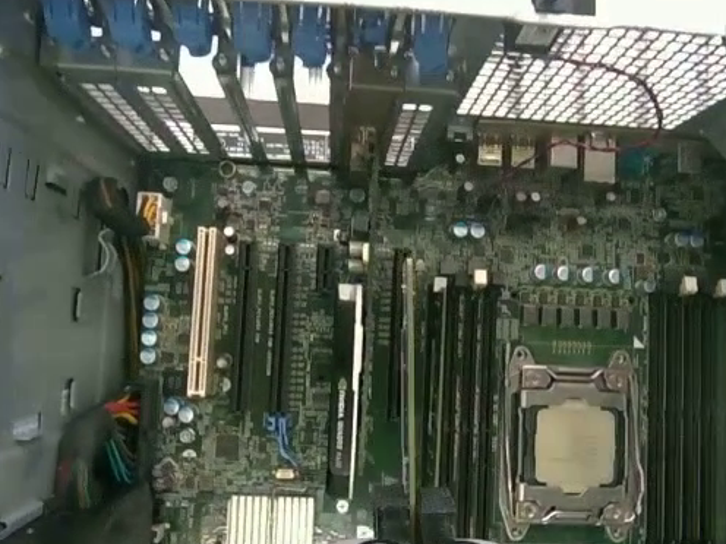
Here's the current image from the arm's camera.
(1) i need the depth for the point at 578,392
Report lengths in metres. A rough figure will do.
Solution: 0.30 m
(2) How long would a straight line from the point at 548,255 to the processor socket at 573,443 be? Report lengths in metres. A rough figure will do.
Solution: 0.10 m
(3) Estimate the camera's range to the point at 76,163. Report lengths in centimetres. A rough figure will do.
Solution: 24 cm
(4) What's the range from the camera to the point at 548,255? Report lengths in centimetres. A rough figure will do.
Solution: 32 cm
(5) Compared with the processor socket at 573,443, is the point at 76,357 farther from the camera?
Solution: no
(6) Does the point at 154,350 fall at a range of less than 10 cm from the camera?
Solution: no
